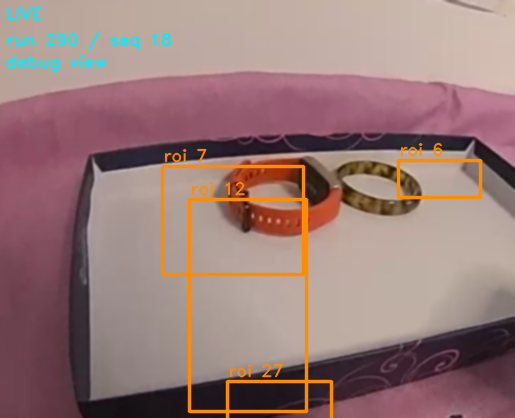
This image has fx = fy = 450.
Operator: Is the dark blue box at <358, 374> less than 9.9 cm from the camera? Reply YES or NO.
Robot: NO
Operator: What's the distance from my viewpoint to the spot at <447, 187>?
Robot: 31.3 cm
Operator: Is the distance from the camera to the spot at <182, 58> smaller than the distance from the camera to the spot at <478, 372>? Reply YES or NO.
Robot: NO
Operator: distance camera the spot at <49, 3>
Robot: 29.8 cm
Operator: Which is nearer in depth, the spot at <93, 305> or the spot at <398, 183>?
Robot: the spot at <93, 305>
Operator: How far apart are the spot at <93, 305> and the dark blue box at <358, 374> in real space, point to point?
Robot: 12.2 cm
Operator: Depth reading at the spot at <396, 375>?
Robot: 15.9 cm
